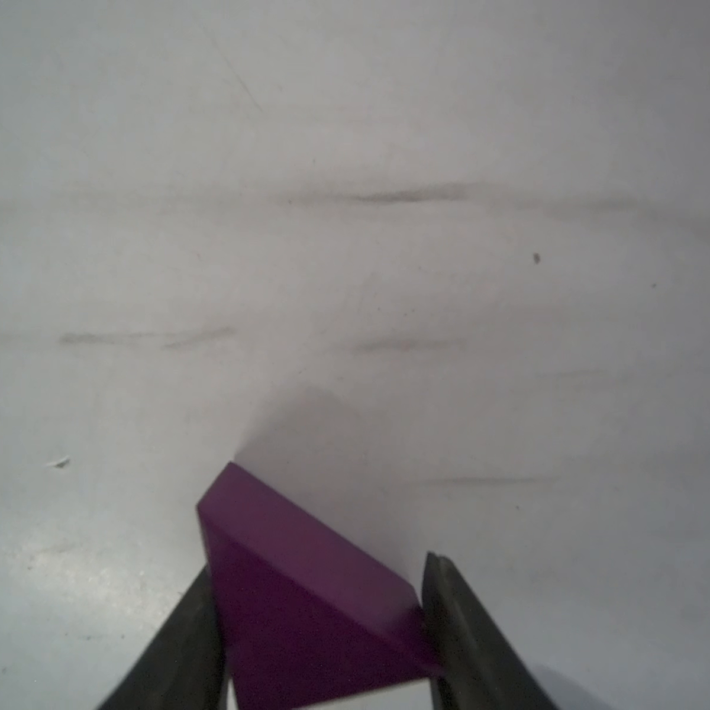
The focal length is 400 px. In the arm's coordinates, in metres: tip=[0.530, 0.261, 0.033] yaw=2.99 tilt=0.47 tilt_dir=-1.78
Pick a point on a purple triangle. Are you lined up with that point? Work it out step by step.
Purple triangle: at (297, 609)
Where the gripper would land: (336, 582)
Offset right in the picture ~ -0.008 m
Offset up in the picture ~ 0.005 m, ignoring height (the point only appears below the landing spot because of the viewpoint)
Picture right, in the arm's axes = (cos(yaw), sin(yaw)) = (cos(2.99), sin(2.99)) = (-0.989, 0.151)
Picture up, in the arm's axes = (-sin(yaw), cos(yaw)) = (-0.151, -0.989)
Move = offset right * picture right + offset up * picture up = -0.008 * (-0.989, 0.151) + 0.005 * (-0.151, -0.989) = (0.007, -0.006) m
Goal = tip + move = (0.530, 0.261) + (0.007, -0.006) = (0.537, 0.255) m
Length of the move = sqrt(0.007**2 + (-0.006)**2) = 0.009 m
Lined up (within 0.02 m)? 0.009 < 0.02, so yes
